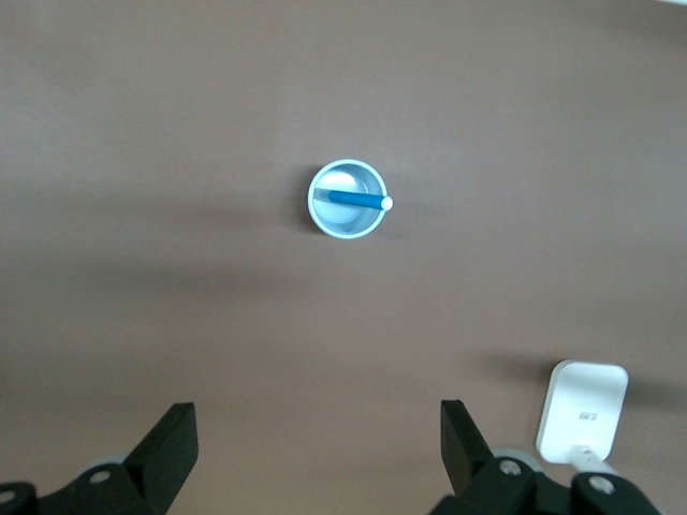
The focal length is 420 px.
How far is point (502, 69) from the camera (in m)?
0.550
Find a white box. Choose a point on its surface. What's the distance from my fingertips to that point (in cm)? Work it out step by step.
Where the fingertips would meet: at (318, 410), depth ≈ 16.4 cm
White box: at (580, 410), depth ≈ 64.4 cm
Forward = object depth - fingertip depth = 64.4 - 16.4 = 48.0 cm
Right of the fingertips ≈ 37.7 cm
Down from the fingertips ≈ 17.7 cm
Total distance = sqrt(forward^2 + right^2 + down^2) = sqrt(48.0^2 + 37.7^2 + 17.7^2) = 63.5 cm
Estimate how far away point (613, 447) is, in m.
0.676
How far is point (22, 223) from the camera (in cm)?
52.9
